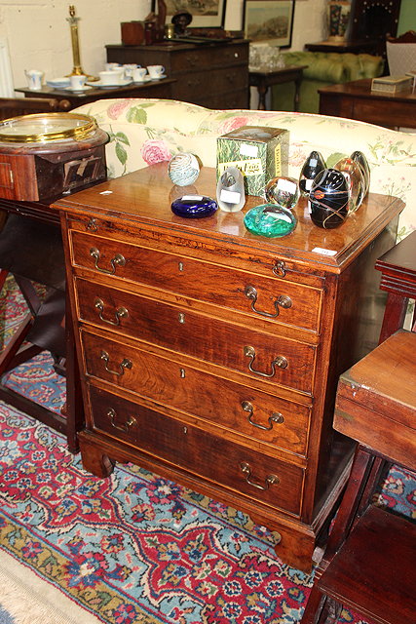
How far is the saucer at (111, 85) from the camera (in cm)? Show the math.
Edges: (86, 84), (131, 83)
Physical size ≈ 28.7 cm
Size in pixels = √((131 - 86)² + (84 - 83)²) = 45 px
Focal length ≈ 590 px
Depth = focal length · physical size / size in pixels = 590 · 28.7 / 45 = 376.3 cm
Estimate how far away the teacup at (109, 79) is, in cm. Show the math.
Edges: (98, 75), (122, 75)
Physical size ≈ 15.1 cm
Size in pixels = 122 - 98 = 24 px
Depth = focal length · physical size / size in pixels = 590 · 15.1 / 24 = 371.2 cm
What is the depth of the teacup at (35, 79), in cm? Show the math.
Edges: (34, 69), (34, 90)
Physical size ≈ 13.3 cm
Size in pixels = 90 - 69 = 21 px
Depth = focal length · physical size / size in pixels = 590 · 13.3 / 21 = 373.7 cm
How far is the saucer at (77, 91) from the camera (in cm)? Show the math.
Edges: (64, 91), (92, 89)
Physical size ≈ 17.2 cm
Size in pixels = √((92 - 64)² + (91 - 89)²) = 28 px
Depth = focal length · physical size / size in pixels = 590 · 17.2 / 28 = 362.4 cm
